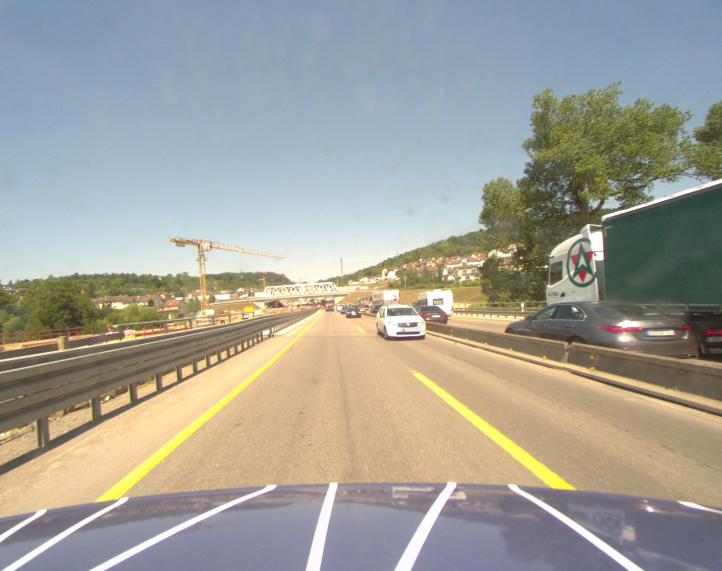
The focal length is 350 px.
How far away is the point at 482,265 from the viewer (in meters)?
51.2

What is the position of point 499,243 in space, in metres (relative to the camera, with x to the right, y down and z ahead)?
(16.63, -4.95, 44.59)

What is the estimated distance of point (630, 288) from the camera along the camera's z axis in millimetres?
10406

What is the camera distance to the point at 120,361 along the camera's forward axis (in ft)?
17.6

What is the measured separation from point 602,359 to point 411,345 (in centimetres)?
813

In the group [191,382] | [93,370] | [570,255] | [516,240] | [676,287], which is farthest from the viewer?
[516,240]

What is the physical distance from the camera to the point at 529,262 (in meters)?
47.7

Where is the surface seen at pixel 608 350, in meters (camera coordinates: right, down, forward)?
(4.64, 1.25, 6.94)

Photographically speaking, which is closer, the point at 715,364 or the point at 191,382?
the point at 715,364

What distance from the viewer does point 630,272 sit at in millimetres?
10404

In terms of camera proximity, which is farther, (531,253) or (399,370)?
(531,253)

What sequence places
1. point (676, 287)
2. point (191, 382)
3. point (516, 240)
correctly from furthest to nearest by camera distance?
point (516, 240), point (676, 287), point (191, 382)

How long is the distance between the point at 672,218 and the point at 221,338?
41.0 feet

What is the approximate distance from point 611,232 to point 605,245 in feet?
3.38

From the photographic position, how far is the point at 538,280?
43.7 meters

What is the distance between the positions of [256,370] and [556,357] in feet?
24.0

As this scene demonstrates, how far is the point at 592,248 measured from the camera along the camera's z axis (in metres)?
11.9

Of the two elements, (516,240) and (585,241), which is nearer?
(585,241)

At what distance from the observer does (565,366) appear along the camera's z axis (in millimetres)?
7289

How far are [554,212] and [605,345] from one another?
42.1 m

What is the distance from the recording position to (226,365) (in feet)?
34.5

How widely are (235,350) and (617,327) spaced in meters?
11.4

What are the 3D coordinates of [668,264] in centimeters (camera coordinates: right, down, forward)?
(751, -47, 930)
